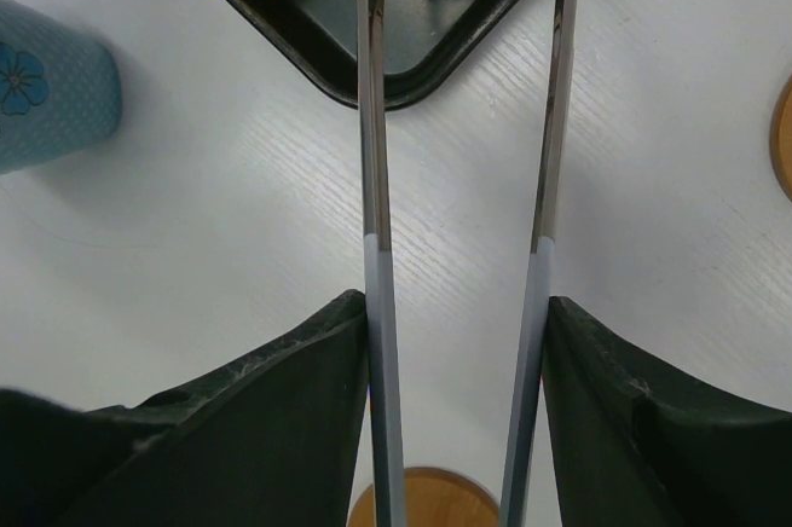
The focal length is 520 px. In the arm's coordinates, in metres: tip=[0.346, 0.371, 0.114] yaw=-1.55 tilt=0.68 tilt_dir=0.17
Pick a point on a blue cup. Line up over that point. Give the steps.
Blue cup: at (36, 73)
Spot straight below the gripper: (483, 230)
Gap right in the image: about -0.164 m
Gap up in the image: about 0.066 m
Image right, in the arm's axes = (cos(yaw), sin(yaw)) = (cos(-1.55), sin(-1.55)) = (0.021, -1.000)
Image up, in the arm's axes = (-sin(yaw), cos(yaw)) = (1.000, 0.021)
Move = gap right * image right + gap up * image up = -0.164 * (0.021, -1.000) + 0.066 * (1.000, 0.021) = (0.063, 0.165) m
Target = tip + move = (0.346, 0.371) + (0.063, 0.165) = (0.409, 0.536) m
Distance to move = sqrt(0.063^2 + 0.165^2) = 0.177 m
Lined up before the move (within 0.02 m)? 0.177 >= 0.02, so no
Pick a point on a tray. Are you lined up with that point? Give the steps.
Tray: at (438, 18)
Spot straight below the gripper: (483, 230)
Gap right in the image: about -0.021 m
Gap up in the image: about 0.094 m
Image right, in the arm's axes = (cos(yaw), sin(yaw)) = (cos(-1.55), sin(-1.55)) = (0.021, -1.000)
Image up, in the arm's axes = (-sin(yaw), cos(yaw)) = (1.000, 0.021)
Move = gap right * image right + gap up * image up = -0.021 * (0.021, -1.000) + 0.094 * (1.000, 0.021) = (0.094, 0.023) m
Target = tip + move = (0.346, 0.371) + (0.094, 0.023) = (0.440, 0.394) m
Distance to move = sqrt(0.094^2 + 0.023^2) = 0.097 m
Lined up (within 0.02 m)? 0.097 >= 0.02, so no
